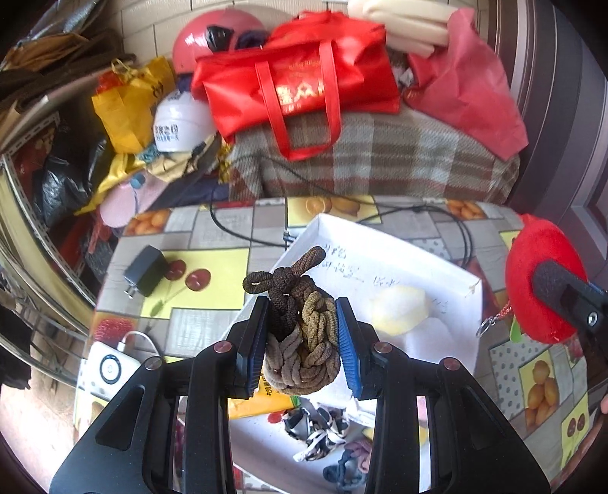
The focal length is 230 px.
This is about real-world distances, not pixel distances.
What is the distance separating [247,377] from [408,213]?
1.303 feet

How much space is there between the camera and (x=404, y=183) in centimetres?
49.4

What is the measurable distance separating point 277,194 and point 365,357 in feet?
1.661

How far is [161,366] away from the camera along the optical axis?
0.063 meters

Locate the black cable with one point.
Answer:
(249,239)

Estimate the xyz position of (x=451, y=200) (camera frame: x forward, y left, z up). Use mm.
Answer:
(415, -316, 101)

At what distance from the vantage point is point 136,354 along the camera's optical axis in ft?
0.751

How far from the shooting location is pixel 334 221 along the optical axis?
0.310m

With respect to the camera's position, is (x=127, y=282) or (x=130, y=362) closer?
(x=130, y=362)

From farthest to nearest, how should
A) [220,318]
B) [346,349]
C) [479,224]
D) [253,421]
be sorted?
1. [479,224]
2. [220,318]
3. [253,421]
4. [346,349]

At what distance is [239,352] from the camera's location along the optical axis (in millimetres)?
74

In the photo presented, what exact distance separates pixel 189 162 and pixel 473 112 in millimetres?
654

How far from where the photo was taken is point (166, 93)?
463 millimetres

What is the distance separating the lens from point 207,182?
20.28 inches

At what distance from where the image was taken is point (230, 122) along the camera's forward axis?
0.382 metres

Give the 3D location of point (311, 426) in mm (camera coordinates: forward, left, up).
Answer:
(164, -9, -158)

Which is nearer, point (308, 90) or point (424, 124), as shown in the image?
point (308, 90)

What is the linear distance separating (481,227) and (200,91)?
618mm

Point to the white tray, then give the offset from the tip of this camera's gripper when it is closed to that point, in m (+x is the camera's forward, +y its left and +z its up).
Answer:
(384,247), offset (0.166, -0.109, 0.036)

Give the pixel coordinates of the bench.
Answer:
[213, 273]

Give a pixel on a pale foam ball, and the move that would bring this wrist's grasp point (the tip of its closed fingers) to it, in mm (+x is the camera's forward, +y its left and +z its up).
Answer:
(401, 308), offset (96, -106, -28)
